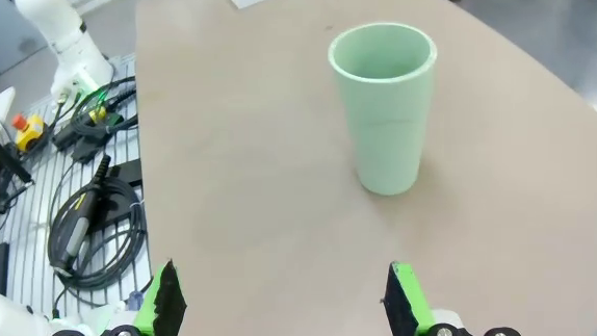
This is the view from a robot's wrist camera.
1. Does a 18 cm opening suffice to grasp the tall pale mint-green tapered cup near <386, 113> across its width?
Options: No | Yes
Yes
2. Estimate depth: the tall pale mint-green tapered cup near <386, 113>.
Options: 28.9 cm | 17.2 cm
28.9 cm
